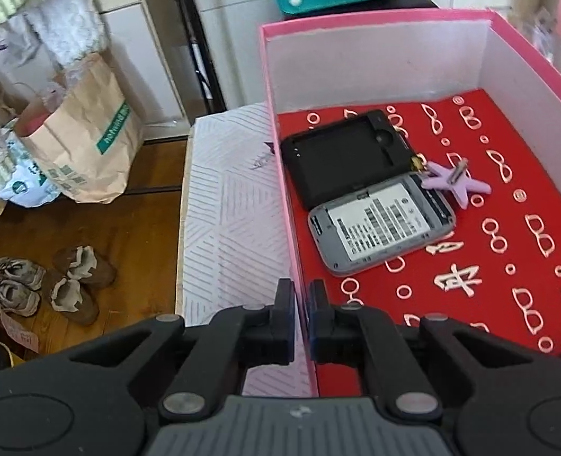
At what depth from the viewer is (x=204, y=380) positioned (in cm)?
6.8

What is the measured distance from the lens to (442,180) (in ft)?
0.875

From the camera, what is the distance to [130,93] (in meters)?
1.196

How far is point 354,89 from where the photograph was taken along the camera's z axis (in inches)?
12.85

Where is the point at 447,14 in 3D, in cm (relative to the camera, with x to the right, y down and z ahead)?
(13.6, -17.4, 26.8)

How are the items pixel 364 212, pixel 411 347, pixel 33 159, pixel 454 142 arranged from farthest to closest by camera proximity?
pixel 33 159, pixel 454 142, pixel 364 212, pixel 411 347

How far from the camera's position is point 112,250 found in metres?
1.162

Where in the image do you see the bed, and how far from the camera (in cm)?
(234, 209), 30.3 cm

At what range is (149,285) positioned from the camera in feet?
3.540

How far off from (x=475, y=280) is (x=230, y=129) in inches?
9.78

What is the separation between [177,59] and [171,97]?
129 mm

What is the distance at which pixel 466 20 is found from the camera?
0.887 feet

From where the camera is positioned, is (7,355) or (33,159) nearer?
(7,355)

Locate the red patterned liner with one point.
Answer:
(531, 283)

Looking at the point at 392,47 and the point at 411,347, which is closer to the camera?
the point at 411,347

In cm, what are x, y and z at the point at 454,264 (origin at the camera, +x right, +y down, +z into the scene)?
(11.4, 2.5, 24.3)

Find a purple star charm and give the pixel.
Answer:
(454, 182)

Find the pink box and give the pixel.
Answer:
(287, 209)

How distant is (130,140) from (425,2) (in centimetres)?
87.2

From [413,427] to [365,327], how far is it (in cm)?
3.6

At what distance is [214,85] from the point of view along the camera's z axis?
3.655ft

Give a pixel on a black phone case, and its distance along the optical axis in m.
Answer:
(345, 156), 0.298 m
